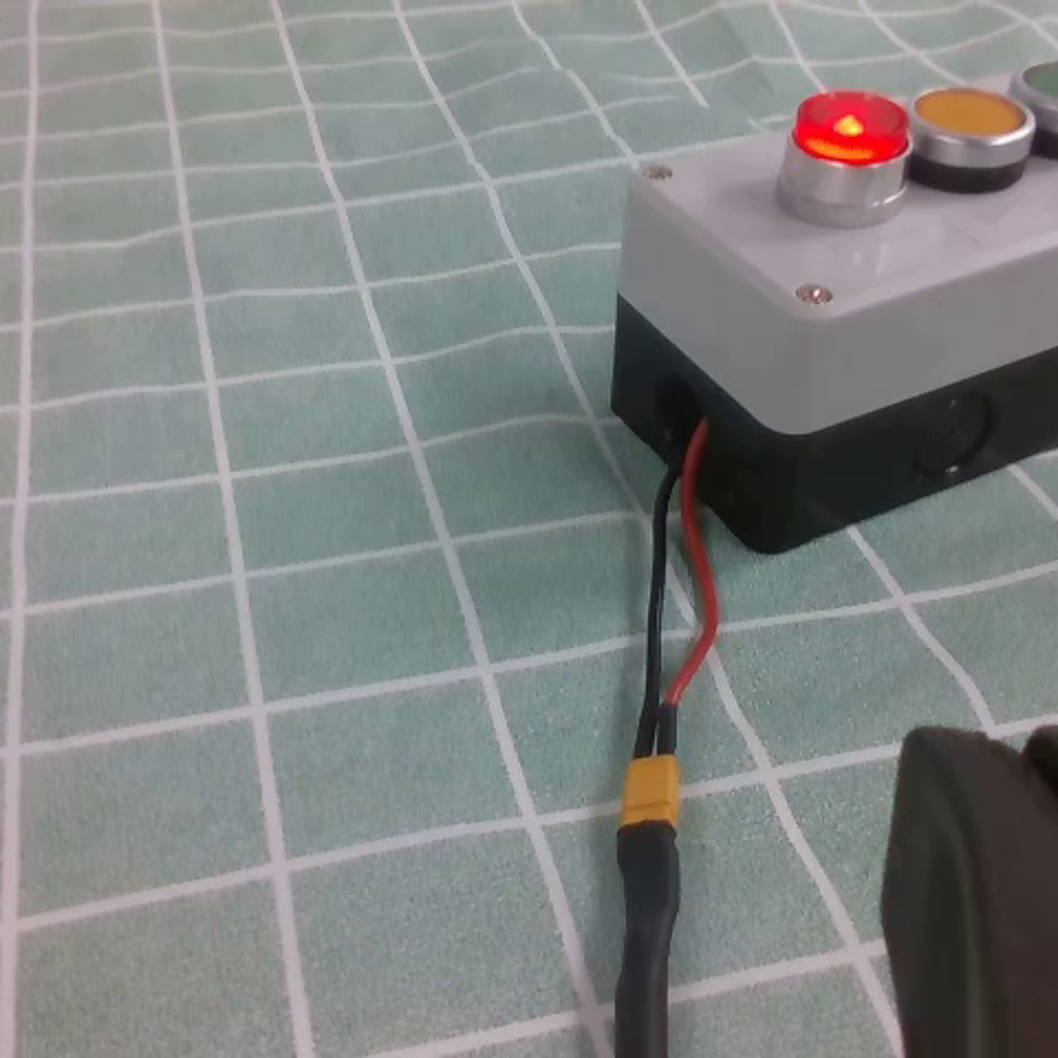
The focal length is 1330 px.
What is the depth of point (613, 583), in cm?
30.3
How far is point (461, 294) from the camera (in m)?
0.392
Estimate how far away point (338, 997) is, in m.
0.229
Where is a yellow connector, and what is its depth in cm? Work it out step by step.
Position in the image: (655, 776)
Opposite edges: (624, 790), (679, 790)
Span in the image = 679 - 624 = 55 px
True span ~ 1.0 cm
Depth = focal length * true span / span in the image = 1330 * 1.0 / 55 = 24.2 cm
